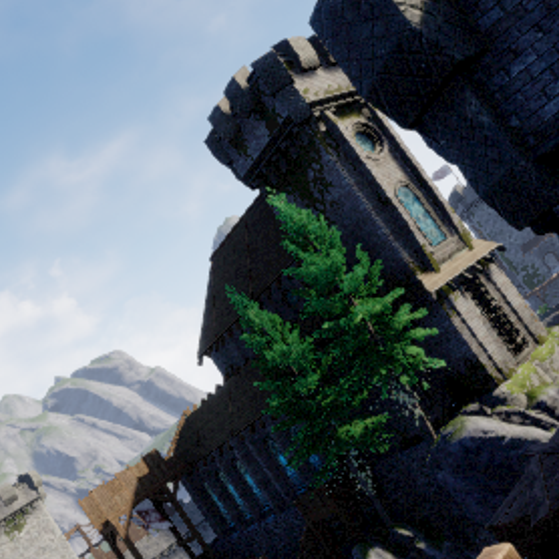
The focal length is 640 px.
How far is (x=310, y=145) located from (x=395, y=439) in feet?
51.0

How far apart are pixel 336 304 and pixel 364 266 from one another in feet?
6.98

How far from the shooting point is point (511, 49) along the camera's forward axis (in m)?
6.68

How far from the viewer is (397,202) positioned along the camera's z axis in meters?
32.0

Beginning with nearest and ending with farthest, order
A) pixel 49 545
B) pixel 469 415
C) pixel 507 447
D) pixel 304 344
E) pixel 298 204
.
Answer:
pixel 507 447 → pixel 469 415 → pixel 304 344 → pixel 298 204 → pixel 49 545

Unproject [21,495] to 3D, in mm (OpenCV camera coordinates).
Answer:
(-26516, 22823, 74042)

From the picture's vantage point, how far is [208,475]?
47955 millimetres

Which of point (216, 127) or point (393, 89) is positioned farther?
point (216, 127)

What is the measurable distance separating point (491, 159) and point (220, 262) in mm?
40260

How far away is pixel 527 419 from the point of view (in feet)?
89.0

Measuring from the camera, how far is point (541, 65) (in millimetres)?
6571

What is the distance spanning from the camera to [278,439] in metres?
39.2

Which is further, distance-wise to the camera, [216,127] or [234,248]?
[234,248]

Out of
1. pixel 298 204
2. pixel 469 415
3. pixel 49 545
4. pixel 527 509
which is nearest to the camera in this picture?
pixel 527 509

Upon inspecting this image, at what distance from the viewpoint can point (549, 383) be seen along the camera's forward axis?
1211 inches

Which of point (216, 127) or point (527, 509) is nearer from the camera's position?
point (527, 509)

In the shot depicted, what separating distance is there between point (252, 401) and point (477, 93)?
35.4 m

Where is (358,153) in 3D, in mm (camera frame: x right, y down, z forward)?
(4177, -6407, 32377)

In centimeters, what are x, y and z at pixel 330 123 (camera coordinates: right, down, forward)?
(279, -800, 3286)

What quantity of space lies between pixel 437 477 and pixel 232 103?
21189 millimetres

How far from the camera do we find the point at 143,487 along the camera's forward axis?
45931 mm

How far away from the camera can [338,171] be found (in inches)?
1271

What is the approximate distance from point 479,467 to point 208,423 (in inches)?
982
